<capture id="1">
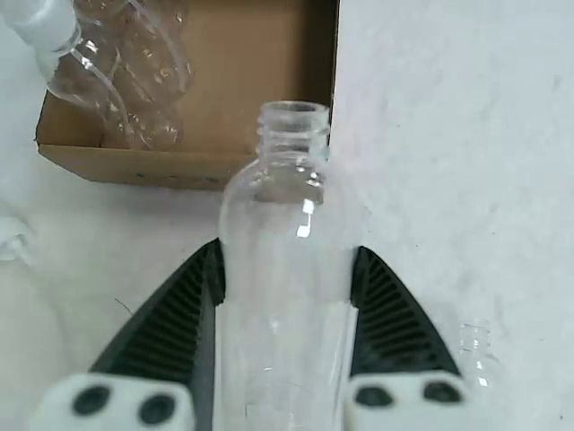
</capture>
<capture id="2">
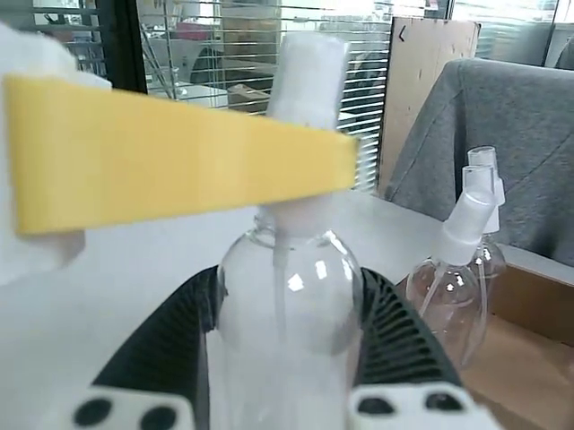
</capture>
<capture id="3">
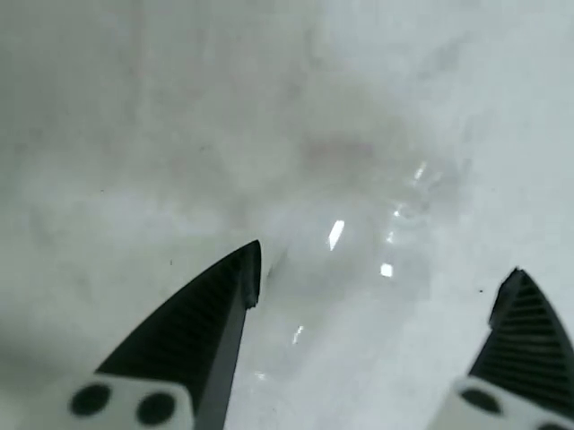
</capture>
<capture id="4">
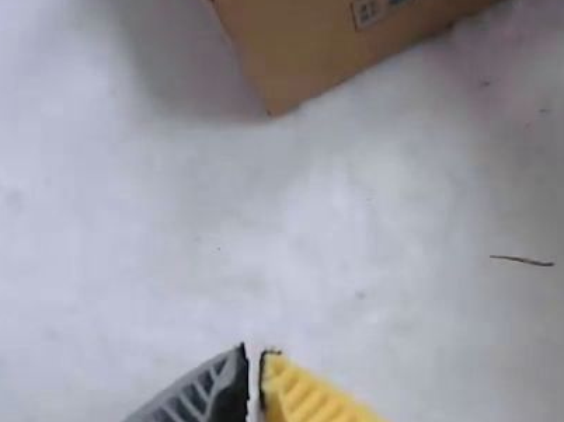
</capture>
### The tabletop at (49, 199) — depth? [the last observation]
Estimated at 20.6 centimeters.

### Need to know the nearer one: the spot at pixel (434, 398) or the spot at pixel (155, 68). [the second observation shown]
Should be the spot at pixel (434, 398).

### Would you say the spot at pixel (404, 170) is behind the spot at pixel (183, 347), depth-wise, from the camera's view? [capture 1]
yes

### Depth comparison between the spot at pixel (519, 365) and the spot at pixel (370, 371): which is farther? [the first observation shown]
The spot at pixel (519, 365), I'd say.

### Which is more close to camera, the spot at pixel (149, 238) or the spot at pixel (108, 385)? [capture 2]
Should be the spot at pixel (108, 385).

